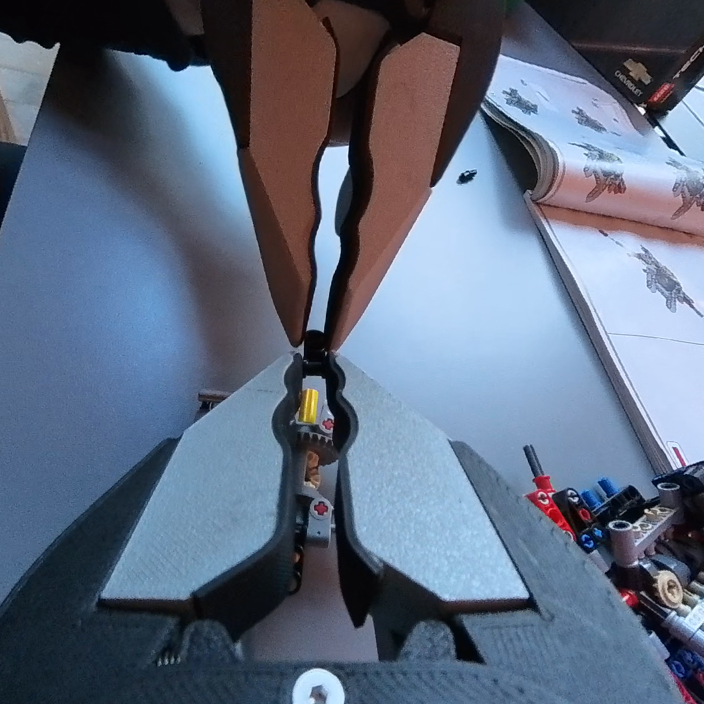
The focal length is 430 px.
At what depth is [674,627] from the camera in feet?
0.508

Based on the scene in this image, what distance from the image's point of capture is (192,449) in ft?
0.289

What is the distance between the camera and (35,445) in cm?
14.6

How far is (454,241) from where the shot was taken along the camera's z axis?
0.304m

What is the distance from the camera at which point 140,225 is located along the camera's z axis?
223 mm

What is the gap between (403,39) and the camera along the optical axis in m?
0.154

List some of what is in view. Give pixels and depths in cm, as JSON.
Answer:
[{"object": "instruction booklet", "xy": [672, 273], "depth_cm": 35.9}]

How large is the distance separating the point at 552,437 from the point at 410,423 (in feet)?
0.528

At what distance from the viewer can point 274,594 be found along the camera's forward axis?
0.224 ft

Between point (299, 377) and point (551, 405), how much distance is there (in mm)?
172

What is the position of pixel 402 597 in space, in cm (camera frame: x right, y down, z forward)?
(0.8, 3.8, 6.4)

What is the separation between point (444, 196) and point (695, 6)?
41.7cm

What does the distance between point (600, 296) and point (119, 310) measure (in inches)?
11.63

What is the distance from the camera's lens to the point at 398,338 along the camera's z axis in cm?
23.6

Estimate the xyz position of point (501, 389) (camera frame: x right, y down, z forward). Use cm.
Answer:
(7.9, 2.2, 24.0)
